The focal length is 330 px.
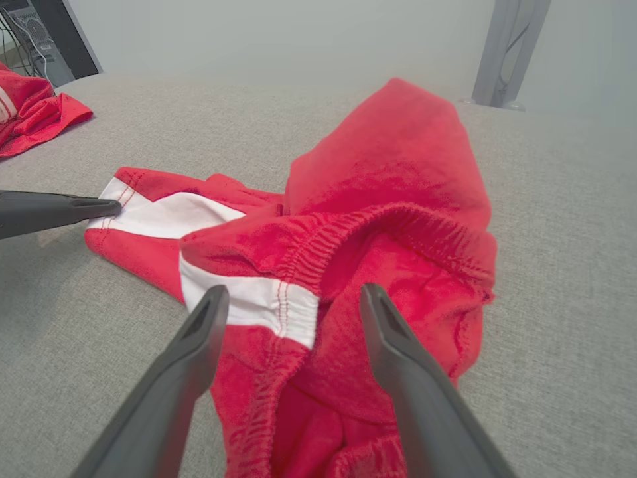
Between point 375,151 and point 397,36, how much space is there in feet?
1.853

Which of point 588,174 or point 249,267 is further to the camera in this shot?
point 588,174

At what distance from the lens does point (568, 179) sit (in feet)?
0.809

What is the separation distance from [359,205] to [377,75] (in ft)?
1.947

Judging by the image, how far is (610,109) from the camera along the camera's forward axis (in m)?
0.534

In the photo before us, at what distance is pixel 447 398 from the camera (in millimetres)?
67

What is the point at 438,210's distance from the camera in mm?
127

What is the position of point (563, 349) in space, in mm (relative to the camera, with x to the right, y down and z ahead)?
(116, 53, 158)

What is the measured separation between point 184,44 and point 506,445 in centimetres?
90.1

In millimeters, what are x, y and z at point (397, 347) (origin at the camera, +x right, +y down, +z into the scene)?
(19, 27, 80)

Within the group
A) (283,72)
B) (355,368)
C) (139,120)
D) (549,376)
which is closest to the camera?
(355,368)

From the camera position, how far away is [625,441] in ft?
0.429

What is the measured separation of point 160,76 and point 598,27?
2.024 ft

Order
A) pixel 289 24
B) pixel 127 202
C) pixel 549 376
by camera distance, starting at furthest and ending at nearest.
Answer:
pixel 289 24
pixel 127 202
pixel 549 376

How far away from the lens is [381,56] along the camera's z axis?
2.021 feet

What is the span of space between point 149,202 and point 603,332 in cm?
27.7

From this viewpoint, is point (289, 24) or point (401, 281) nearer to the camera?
point (401, 281)

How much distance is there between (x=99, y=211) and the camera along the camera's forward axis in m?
0.215

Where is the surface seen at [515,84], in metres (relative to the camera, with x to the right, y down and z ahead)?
(0.321, -0.251, 0.572)

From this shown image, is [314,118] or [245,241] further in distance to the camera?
[314,118]

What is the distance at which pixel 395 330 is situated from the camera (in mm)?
86

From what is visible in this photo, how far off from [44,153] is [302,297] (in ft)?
1.246

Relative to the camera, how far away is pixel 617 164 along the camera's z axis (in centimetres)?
25.9
